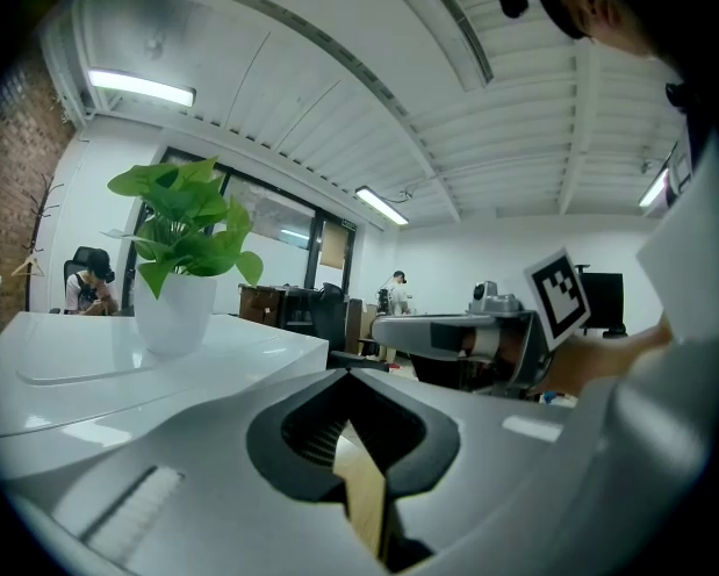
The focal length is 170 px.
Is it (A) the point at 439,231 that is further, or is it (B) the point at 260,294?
(A) the point at 439,231

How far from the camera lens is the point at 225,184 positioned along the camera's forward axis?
179.6cm

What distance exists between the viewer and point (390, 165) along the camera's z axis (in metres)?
2.046

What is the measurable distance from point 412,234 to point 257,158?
2995 mm

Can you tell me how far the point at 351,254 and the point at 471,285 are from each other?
7.471 ft

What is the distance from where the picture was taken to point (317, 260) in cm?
295.8

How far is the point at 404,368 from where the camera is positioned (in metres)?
2.731

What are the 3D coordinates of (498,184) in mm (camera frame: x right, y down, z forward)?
(1966, -1452, 1882)

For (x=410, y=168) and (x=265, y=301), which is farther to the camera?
(x=410, y=168)

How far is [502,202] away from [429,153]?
159.4cm

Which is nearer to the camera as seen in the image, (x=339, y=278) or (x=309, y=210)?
(x=309, y=210)

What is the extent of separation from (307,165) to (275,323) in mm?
2242

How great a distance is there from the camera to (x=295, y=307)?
149.0 centimetres

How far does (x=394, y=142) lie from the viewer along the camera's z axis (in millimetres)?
1642

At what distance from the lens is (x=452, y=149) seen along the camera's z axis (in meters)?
1.565

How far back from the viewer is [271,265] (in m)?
2.414

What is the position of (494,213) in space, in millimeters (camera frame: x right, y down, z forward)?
(2291, -1264, 2437)
